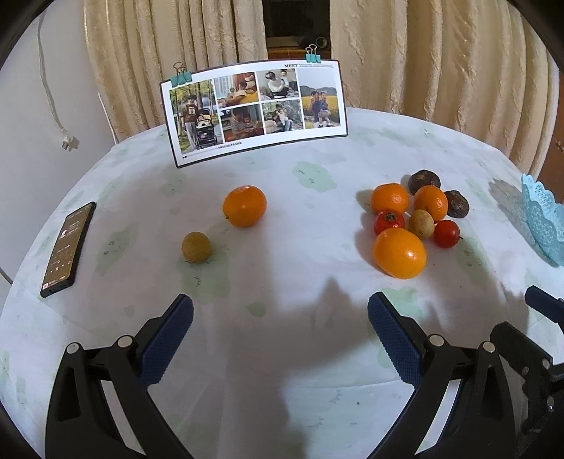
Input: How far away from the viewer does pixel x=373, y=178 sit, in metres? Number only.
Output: 0.249
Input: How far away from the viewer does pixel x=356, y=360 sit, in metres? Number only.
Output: 0.114
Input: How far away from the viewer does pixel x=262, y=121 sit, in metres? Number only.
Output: 0.303
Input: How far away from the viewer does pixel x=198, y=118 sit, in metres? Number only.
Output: 0.275
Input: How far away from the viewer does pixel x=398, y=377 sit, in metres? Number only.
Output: 0.100
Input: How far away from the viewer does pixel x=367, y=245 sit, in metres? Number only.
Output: 0.177
